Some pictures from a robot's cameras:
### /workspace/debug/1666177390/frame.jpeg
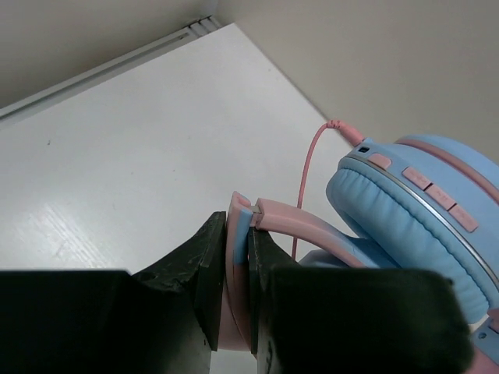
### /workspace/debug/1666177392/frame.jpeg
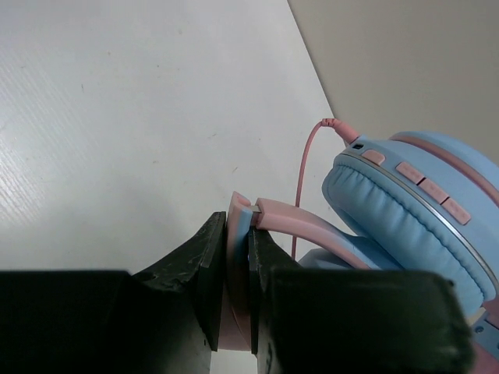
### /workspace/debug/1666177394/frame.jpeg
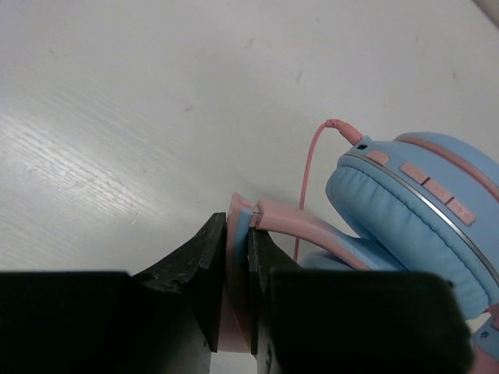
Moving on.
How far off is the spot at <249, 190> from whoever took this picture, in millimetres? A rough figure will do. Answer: 301 mm.
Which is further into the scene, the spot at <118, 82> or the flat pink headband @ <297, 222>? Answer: The spot at <118, 82>.
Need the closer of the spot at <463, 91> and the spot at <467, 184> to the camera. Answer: The spot at <467, 184>.
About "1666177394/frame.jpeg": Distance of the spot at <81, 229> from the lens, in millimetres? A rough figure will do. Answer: 242 mm.
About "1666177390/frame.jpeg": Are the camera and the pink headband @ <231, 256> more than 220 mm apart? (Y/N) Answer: N.
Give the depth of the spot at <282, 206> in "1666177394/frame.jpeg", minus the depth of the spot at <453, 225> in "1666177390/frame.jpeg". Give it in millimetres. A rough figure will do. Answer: 25 mm.
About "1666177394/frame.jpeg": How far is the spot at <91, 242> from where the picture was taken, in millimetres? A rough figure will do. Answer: 244 mm.
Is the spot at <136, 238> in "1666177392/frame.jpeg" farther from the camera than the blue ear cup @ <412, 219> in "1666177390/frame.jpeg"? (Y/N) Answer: Y.
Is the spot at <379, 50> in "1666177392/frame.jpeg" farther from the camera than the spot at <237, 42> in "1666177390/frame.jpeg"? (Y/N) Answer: N.
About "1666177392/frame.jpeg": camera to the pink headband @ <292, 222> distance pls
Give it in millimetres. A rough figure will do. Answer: 121 mm.
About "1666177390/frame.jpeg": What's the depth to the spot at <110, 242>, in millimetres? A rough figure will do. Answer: 408 mm.
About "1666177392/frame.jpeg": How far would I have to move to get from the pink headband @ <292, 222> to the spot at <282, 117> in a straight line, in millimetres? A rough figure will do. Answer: 475 mm.
